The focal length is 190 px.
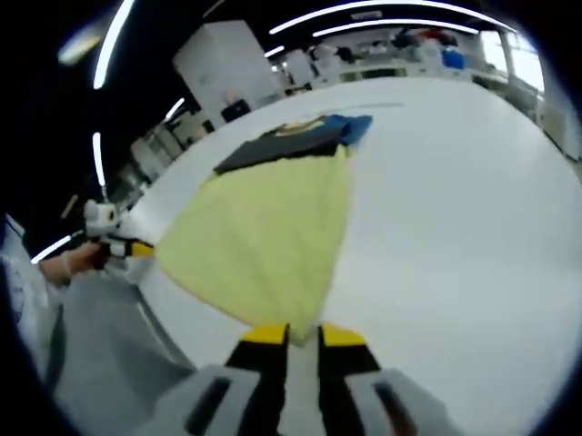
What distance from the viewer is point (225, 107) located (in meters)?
2.31

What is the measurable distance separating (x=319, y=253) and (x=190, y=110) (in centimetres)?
383.9

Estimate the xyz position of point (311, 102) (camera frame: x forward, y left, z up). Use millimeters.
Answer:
(624, -46, 524)

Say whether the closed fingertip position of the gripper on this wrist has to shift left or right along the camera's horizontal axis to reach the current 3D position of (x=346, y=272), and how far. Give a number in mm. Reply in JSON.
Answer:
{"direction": "right", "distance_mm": 25}

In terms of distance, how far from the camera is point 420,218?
0.14 metres

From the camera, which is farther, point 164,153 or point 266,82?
point 164,153

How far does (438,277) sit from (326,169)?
18.4 centimetres

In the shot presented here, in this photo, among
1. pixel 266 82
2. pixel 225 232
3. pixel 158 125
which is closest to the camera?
pixel 225 232

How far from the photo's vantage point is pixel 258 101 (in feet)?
7.55

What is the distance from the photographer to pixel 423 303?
102 millimetres

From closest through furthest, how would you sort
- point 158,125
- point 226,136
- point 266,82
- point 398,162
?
point 398,162
point 226,136
point 266,82
point 158,125

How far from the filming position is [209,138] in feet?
3.67

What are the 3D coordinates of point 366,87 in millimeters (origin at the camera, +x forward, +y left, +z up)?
(559, -268, 585)

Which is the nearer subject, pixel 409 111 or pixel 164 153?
pixel 409 111

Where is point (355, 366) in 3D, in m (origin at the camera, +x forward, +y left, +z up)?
(0.064, -0.023, -0.056)

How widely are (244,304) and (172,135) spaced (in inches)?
257.75

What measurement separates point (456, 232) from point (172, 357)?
304 mm

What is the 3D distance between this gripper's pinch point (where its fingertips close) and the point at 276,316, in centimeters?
3.2

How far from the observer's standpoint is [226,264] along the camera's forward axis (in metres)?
0.20

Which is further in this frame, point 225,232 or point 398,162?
point 225,232

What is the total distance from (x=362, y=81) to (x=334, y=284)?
1046mm

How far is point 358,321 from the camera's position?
0.11m

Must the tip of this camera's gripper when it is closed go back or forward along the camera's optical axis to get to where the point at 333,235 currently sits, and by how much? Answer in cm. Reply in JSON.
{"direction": "forward", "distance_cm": 3.8}

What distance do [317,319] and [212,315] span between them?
0.11 metres

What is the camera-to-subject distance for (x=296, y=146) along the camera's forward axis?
0.31 meters

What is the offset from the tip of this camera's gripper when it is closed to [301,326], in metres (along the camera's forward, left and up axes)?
(-0.002, 0.010, -0.011)

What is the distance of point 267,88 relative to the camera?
2.09 meters
